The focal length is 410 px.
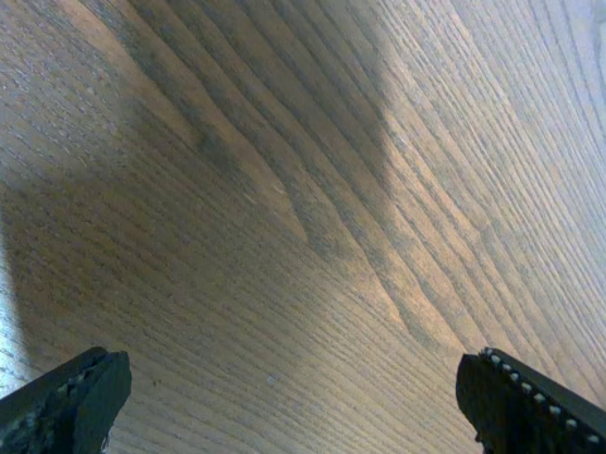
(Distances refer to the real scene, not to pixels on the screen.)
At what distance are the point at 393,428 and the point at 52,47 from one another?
0.713 ft

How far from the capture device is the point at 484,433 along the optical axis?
0.313ft

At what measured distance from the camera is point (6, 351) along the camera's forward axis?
121 millimetres

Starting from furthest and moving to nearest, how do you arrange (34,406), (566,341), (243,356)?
(566,341) > (243,356) > (34,406)

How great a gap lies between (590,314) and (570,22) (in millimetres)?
208

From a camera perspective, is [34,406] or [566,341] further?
[566,341]

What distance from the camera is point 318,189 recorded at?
0.570ft

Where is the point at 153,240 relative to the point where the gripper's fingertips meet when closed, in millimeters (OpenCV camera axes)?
(-49, -29, 45)

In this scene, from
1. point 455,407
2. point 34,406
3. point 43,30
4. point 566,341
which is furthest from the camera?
point 566,341

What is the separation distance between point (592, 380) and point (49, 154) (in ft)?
1.276

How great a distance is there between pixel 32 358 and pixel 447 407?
206 millimetres

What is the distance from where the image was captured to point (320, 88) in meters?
0.170

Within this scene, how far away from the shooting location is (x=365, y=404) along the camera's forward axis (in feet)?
0.650

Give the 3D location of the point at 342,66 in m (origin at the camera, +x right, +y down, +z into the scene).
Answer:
(0.017, -0.068, 0.174)

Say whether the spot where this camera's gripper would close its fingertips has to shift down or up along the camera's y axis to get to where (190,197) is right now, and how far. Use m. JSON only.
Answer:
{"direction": "up", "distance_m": 0.044}

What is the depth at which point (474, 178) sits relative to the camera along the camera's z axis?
0.225m

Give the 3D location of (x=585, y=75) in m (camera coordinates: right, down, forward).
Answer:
(0.189, -0.102, 0.275)

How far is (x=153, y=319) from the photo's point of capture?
0.143m

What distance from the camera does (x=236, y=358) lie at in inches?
6.33

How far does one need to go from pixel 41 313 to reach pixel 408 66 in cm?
18.0

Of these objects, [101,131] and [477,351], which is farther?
[477,351]

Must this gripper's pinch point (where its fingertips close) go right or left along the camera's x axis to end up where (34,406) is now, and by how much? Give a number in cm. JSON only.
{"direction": "left", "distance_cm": 4.2}

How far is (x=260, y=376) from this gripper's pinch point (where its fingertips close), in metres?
0.078

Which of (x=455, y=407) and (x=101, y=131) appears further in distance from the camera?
(x=455, y=407)

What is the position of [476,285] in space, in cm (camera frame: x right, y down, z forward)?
(9.9, 3.3, 23.4)

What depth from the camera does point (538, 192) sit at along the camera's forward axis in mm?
258

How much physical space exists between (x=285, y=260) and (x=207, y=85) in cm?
7.3
